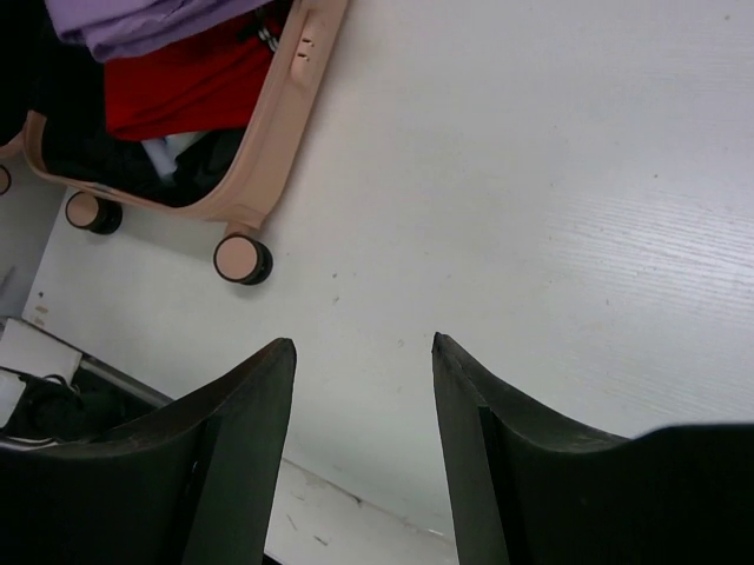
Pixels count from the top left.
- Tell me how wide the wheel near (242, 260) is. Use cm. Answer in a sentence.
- The physical width of the wheel near (242, 260) comes out to 6.5cm.
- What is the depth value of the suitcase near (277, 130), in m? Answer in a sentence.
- The depth of the suitcase near (277, 130) is 0.478m.
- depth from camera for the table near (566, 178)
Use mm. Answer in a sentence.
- From the viewpoint of this photo, the table near (566, 178) is 431mm away.
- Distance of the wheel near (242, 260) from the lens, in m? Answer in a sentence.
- Along the camera's viewing axis, the wheel near (242, 260) is 0.505m out.
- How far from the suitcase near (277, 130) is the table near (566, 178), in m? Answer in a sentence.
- As the crow flies, the table near (566, 178) to the suitcase near (277, 130) is 0.289m.
